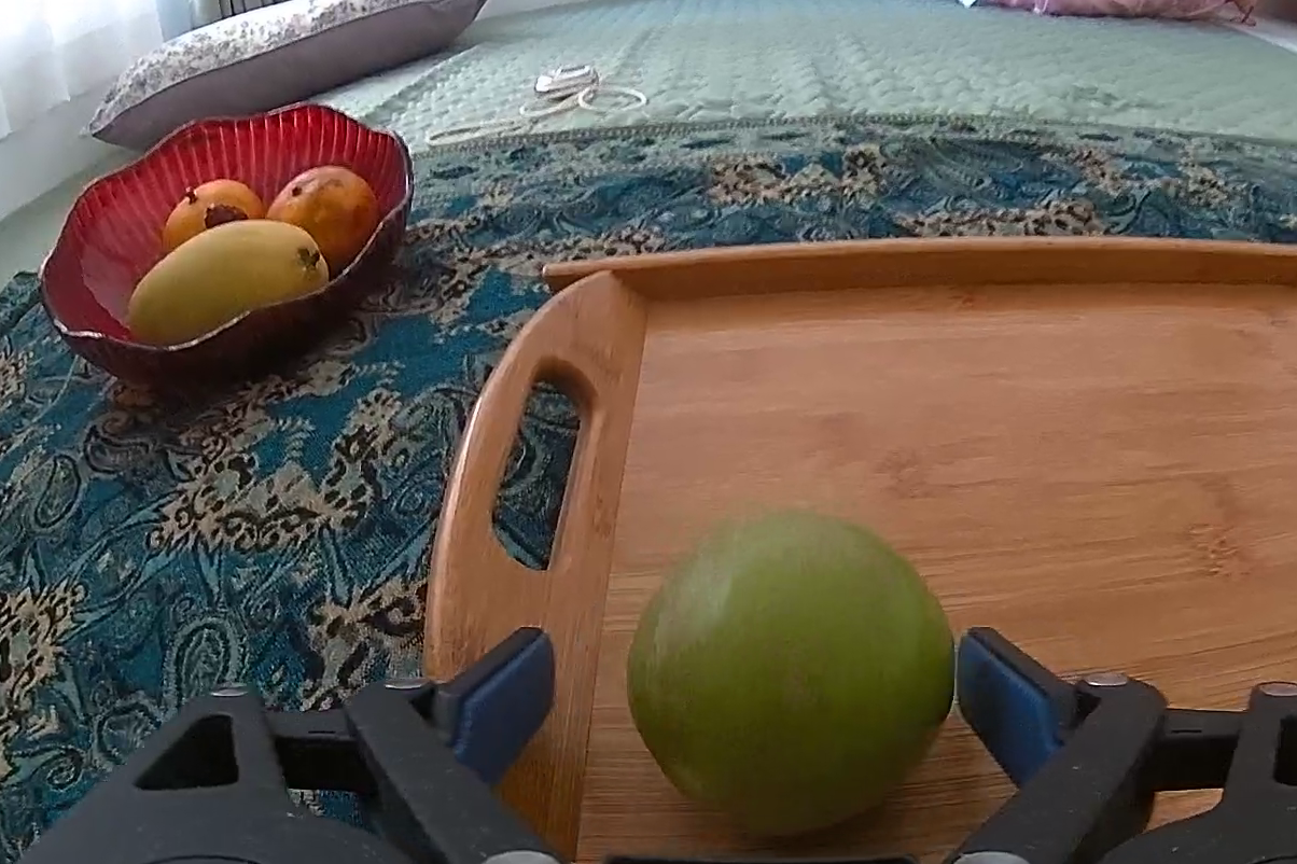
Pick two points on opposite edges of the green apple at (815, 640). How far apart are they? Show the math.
True size ≈ 5.5 cm
Endpoints: (685, 796), (893, 549)
Size in pixels = √((893 − 685)² + (796 − 549)²) = 323 px
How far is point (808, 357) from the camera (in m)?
0.282
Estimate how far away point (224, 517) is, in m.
0.240
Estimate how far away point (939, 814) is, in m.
0.143
